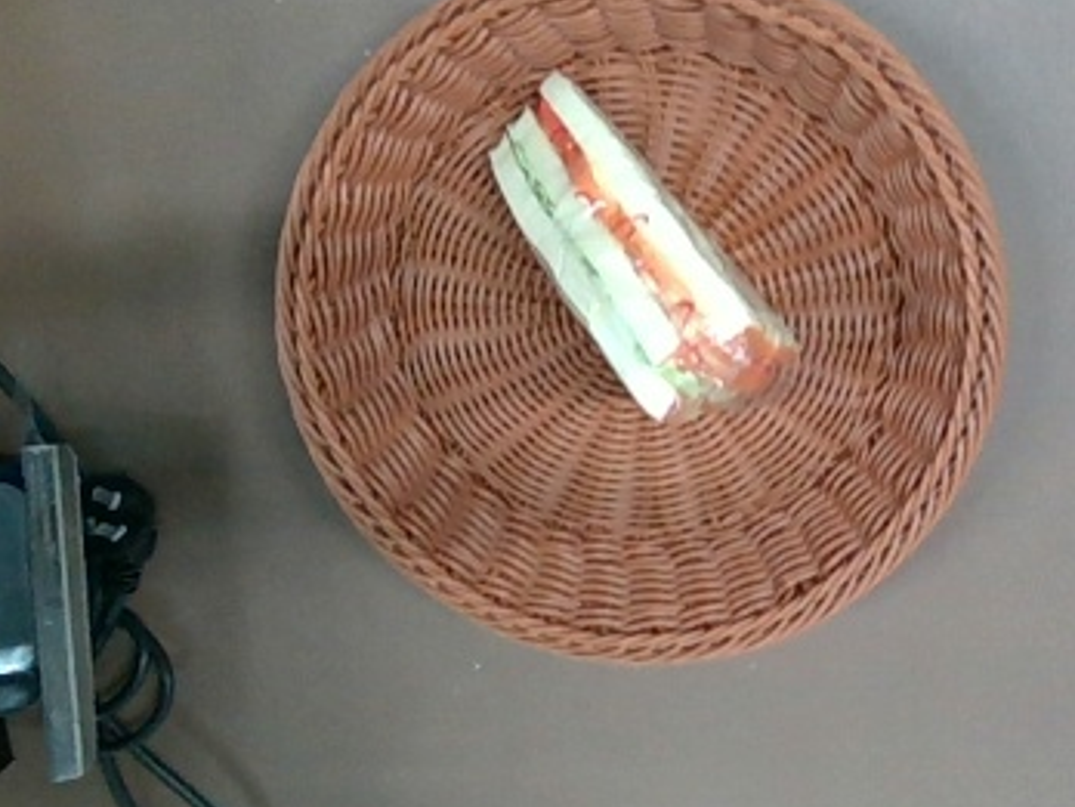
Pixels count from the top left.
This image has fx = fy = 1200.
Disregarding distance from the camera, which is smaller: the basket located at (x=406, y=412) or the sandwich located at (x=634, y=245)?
The sandwich.
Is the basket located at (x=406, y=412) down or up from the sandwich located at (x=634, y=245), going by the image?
Down.
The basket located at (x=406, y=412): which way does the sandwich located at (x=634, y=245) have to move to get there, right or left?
Left.
